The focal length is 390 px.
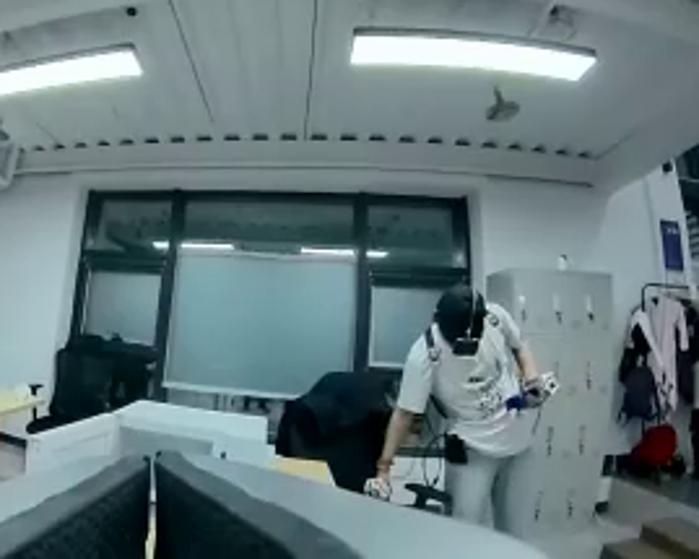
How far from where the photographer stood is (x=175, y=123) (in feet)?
9.346

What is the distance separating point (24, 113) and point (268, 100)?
2.021 meters

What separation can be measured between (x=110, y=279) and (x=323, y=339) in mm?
2100

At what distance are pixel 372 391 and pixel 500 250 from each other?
202.1 cm

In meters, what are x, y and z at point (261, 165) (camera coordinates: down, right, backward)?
(-0.973, -0.695, -3.257)

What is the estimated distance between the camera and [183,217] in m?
3.517

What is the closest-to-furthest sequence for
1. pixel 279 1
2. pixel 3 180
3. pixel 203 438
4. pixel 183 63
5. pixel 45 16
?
pixel 203 438 → pixel 45 16 → pixel 279 1 → pixel 183 63 → pixel 3 180

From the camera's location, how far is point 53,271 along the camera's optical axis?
2.861 metres

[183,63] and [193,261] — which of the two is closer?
[183,63]

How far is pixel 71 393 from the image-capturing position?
2549mm

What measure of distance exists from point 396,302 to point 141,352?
2342 mm

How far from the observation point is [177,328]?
3.344 meters

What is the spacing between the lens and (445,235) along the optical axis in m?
3.955

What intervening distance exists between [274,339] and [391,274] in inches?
46.77

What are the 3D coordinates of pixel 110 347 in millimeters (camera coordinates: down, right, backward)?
(657, -2096, -3093)

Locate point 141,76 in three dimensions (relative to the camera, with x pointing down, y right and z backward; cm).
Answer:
(-139.9, -127.1, -219.7)

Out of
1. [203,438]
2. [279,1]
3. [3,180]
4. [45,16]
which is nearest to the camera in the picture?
[203,438]

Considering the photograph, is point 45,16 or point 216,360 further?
point 216,360

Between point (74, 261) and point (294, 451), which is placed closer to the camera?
point (294, 451)

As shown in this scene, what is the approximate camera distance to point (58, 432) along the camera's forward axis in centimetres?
68.1

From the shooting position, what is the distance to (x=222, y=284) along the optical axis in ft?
11.495

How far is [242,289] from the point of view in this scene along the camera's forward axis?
353.7cm

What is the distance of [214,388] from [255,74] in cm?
261.8
